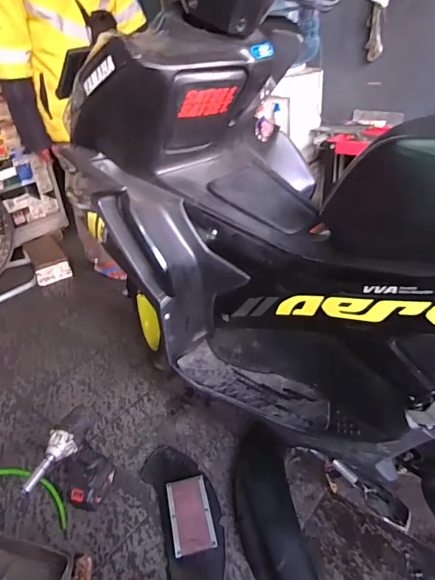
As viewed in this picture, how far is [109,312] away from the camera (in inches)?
62.47

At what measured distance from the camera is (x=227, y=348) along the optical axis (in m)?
0.929

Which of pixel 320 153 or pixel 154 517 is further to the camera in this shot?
pixel 320 153

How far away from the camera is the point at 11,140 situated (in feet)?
6.082

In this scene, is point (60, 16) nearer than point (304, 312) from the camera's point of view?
No

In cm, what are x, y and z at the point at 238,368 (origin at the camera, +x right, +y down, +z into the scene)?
(4.8, 17.8, 91.1)

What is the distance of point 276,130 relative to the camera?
0.992 metres

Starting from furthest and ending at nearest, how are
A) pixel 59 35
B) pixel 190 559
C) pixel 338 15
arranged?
1. pixel 338 15
2. pixel 59 35
3. pixel 190 559

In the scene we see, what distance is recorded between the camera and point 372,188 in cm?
58.8

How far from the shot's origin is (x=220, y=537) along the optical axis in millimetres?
821

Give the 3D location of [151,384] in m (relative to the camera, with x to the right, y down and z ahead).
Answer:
(-0.203, 0.292, 1.234)

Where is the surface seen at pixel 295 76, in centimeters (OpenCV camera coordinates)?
(28.0, -76.4, 150.6)

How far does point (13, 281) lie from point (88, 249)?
354 mm

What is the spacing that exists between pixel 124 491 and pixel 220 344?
0.420 meters

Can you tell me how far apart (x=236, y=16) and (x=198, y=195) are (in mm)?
283

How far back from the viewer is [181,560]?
787 mm

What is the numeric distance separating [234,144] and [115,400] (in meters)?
0.781

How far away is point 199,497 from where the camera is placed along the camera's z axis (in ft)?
2.898

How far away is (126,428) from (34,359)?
1.592 ft

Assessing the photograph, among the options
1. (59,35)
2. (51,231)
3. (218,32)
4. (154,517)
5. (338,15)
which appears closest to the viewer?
(218,32)

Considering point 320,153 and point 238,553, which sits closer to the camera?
point 238,553

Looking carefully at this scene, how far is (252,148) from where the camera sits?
96.4 centimetres

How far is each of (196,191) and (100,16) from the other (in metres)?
0.955
